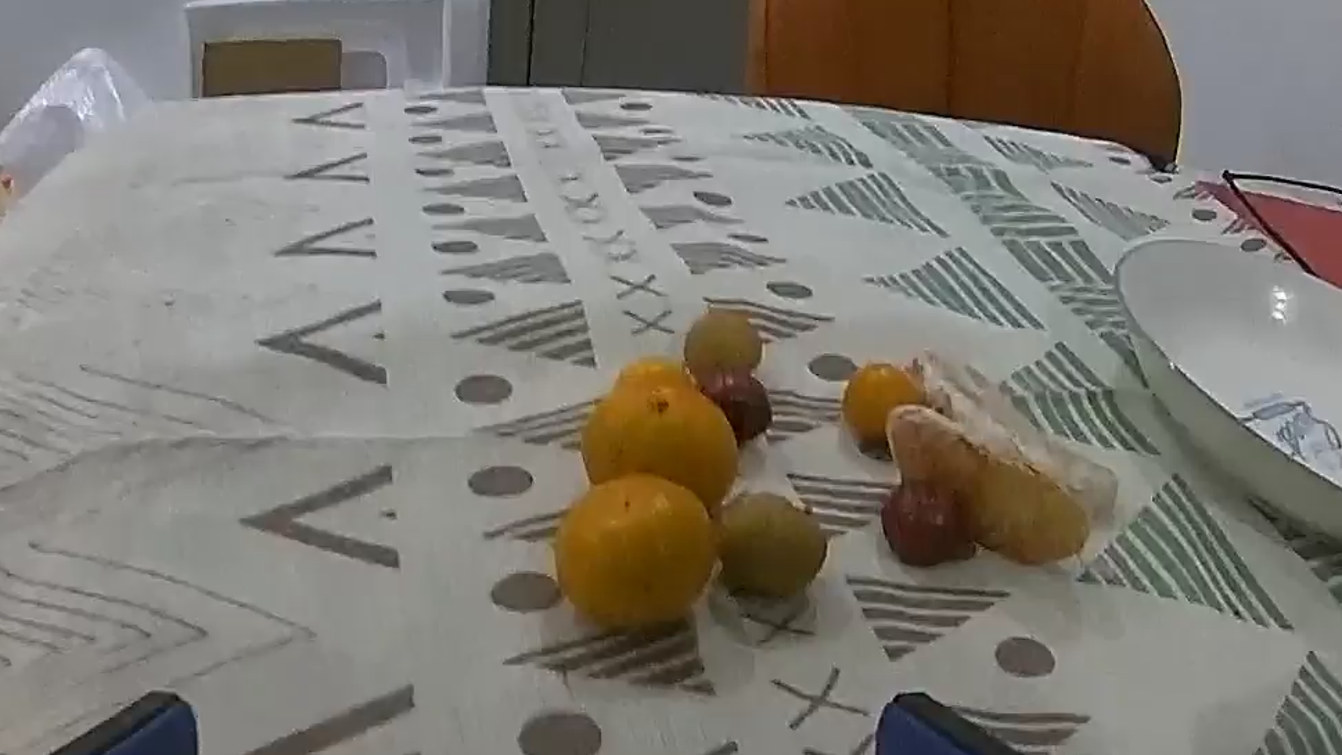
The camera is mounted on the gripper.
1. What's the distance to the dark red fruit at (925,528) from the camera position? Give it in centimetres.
That's 27.2 centimetres.
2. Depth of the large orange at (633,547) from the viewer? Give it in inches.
The large orange at (633,547) sits about 9.5 inches away.
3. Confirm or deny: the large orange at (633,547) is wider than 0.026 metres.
Yes.
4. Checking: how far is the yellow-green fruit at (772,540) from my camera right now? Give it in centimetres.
25.8 centimetres, roughly.
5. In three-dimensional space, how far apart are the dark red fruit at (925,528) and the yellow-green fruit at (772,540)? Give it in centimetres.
Best guess: 5.0 centimetres.
